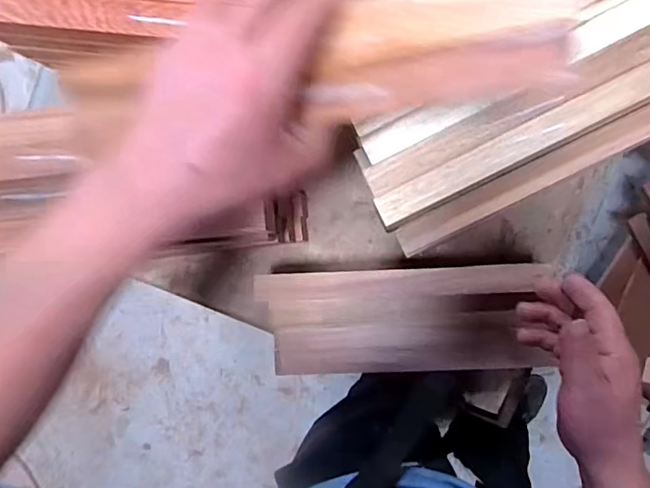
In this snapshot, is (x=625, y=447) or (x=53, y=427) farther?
(x=53, y=427)

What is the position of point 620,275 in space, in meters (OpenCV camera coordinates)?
(0.675, 0.069, 1.069)

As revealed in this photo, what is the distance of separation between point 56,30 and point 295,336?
0.37m

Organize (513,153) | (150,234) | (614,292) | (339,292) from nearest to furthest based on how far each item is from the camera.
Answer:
1. (150,234)
2. (513,153)
3. (339,292)
4. (614,292)

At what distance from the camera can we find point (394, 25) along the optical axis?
0.940ft

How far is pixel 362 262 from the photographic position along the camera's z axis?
0.64 meters

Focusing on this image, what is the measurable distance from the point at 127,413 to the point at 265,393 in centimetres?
39.2

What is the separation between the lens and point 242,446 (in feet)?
4.55

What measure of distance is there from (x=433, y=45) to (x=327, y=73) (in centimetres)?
6.3

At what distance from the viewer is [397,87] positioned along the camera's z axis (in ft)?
0.99

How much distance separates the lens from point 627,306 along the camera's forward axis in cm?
105.8

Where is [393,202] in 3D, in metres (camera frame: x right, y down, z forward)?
(0.069, -0.039, 0.493)

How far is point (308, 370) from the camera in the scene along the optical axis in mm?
606

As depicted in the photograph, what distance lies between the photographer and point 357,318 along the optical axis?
0.57 metres

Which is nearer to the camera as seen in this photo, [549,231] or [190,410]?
[549,231]

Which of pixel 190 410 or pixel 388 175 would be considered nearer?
pixel 388 175

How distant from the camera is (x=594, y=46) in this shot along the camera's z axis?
1.504 feet

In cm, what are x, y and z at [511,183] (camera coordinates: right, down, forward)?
(18.9, -6.1, 49.6)

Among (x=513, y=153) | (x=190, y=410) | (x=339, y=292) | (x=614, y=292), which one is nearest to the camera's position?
(x=513, y=153)

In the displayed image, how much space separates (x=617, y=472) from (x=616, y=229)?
1.13 meters

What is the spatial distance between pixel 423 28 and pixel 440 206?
0.822ft

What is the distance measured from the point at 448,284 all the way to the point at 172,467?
120.9cm

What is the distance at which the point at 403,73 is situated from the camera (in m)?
0.30
